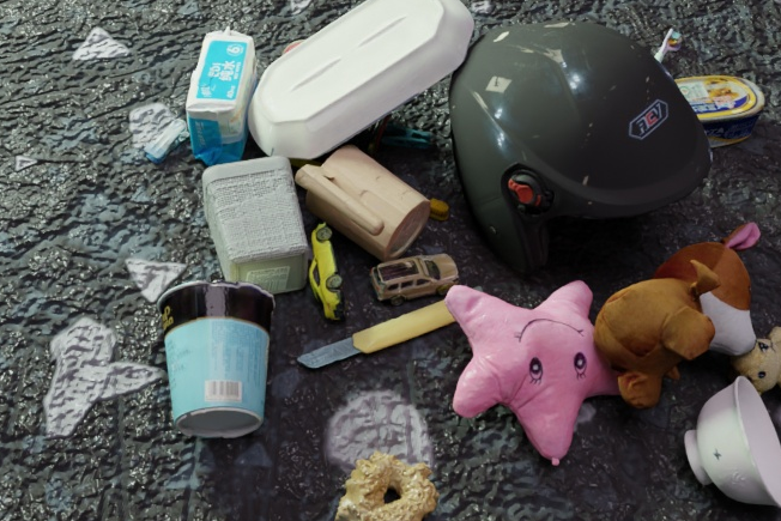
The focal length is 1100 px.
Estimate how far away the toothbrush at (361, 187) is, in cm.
119.4
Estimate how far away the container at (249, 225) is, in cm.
110.1
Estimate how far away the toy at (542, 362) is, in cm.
102.8
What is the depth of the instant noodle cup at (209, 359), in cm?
100.0
